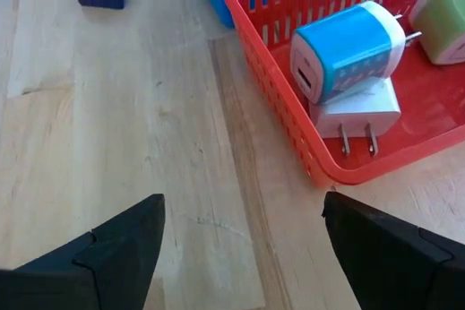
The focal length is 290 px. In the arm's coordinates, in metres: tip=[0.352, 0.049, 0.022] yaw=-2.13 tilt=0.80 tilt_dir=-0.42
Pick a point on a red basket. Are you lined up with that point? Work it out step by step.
Red basket: pixel (454, 104)
Going straight down, the gripper lands at: (255, 230)
Gap right in the picture ≈ 0.110 m
Gap up in the picture ≈ 0.066 m
Picture right, in the arm's axes = (cos(yaw), sin(yaw)) = (cos(-2.13), sin(-2.13)) = (-0.531, -0.848)
Picture up, in the arm's axes = (-sin(yaw), cos(yaw)) = (0.848, -0.531)
Move = gap right × picture right + gap up × picture up = 0.110 × (-0.531, -0.848) + 0.066 × (0.848, -0.531) = (-0.002, -0.128) m
New position = tip + move = (0.352, 0.049) + (-0.002, -0.128) = (0.350, -0.079) m
Distance to move = √((-0.002)² + (-0.128)²) = 0.128 m
Lined up (within 0.02 m)? 0.128 ≥ 0.02, so no
